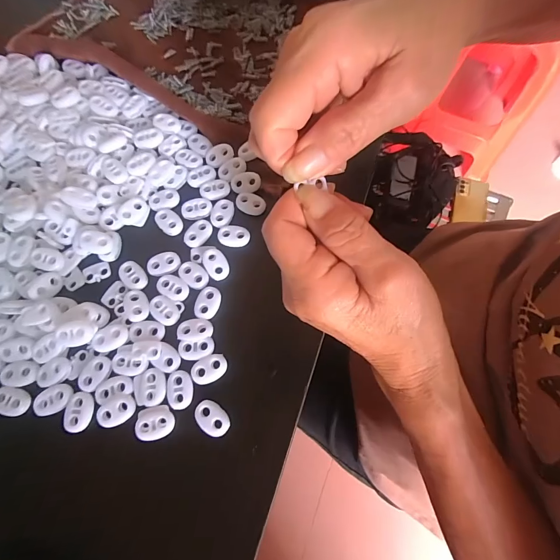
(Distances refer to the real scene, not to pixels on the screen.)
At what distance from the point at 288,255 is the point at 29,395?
0.188 meters

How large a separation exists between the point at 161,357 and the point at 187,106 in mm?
192

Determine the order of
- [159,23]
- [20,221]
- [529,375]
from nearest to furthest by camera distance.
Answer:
[529,375]
[20,221]
[159,23]

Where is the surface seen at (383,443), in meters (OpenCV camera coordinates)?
(0.100, 0.159, 0.318)

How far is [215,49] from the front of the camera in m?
0.290

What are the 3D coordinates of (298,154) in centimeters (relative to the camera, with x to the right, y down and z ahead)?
(0.9, -6.0, 15.7)

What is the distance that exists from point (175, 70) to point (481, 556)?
39.9 centimetres

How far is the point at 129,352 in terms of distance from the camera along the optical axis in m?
0.208

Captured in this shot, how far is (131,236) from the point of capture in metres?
0.236

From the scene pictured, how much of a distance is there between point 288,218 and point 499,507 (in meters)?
0.181

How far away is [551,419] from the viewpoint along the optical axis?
17.4 centimetres

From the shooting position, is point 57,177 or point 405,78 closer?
point 405,78

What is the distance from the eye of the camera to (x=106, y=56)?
26.7 centimetres

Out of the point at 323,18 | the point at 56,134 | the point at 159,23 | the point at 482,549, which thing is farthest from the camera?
the point at 159,23

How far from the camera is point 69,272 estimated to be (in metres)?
0.227

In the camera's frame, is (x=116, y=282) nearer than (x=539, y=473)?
No

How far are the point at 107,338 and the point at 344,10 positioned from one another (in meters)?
0.212

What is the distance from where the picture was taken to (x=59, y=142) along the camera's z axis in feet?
0.825

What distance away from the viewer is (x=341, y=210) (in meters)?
0.158

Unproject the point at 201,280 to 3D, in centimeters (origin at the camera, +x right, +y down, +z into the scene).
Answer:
(-5.4, 0.0, 22.3)

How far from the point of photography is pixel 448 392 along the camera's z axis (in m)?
0.169

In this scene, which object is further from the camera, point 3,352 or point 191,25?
point 191,25
